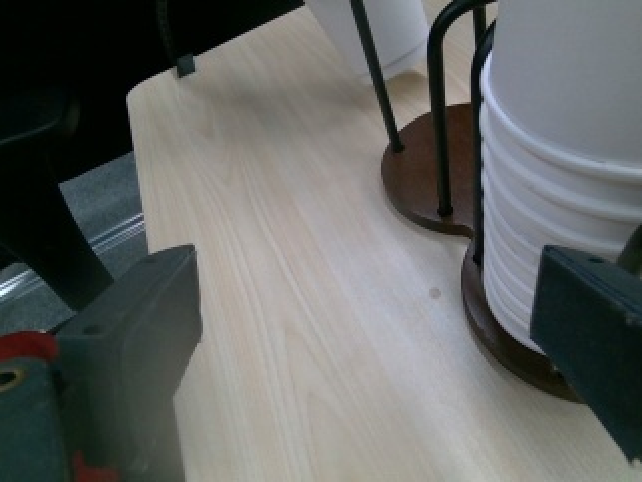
Distance to the spot at (466, 404) exceeds distance to the spot at (608, 326) by how much? Round it. Answer: Approximately 12 cm
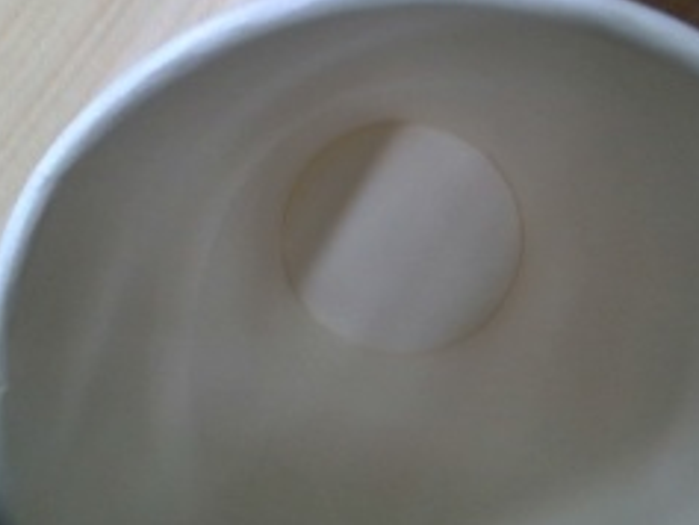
Distance to the spot at (411, 166) exceeds distance to the spot at (187, 520) by how much? Round it. Answer: Approximately 7 cm
